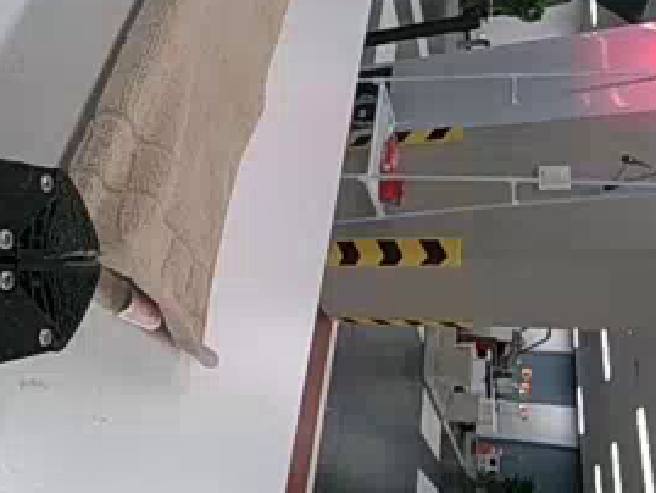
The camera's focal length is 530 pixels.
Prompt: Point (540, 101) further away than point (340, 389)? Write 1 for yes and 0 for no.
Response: 0

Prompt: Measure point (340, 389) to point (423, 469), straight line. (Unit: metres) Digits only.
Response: 3.70

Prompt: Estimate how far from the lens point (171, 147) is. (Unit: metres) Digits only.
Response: 0.29

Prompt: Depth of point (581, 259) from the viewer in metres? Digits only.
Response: 2.16

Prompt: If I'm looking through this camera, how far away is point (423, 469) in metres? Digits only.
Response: 6.43

